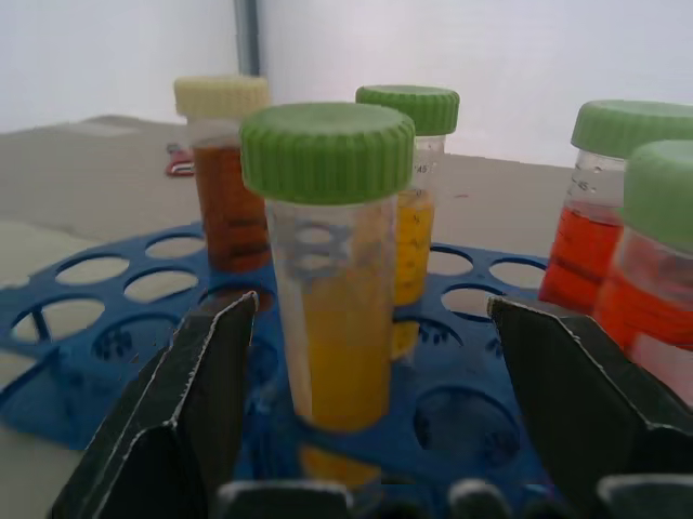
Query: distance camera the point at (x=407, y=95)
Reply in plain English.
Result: Measured from the camera, the point at (x=407, y=95) is 139 mm away.
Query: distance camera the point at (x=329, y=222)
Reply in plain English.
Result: Measured from the camera, the point at (x=329, y=222) is 86 mm away.
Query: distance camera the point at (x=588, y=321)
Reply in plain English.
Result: Measured from the camera, the point at (x=588, y=321) is 77 mm away.
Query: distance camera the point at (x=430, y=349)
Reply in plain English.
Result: Measured from the camera, the point at (x=430, y=349) is 146 mm away.
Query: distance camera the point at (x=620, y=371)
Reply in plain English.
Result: Measured from the camera, the point at (x=620, y=371) is 65 mm away.
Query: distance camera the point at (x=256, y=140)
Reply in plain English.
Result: Measured from the camera, the point at (x=256, y=140) is 82 mm away.
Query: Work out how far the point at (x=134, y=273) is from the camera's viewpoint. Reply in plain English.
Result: From the viewpoint of this photo, the point at (x=134, y=273) is 183 mm away.
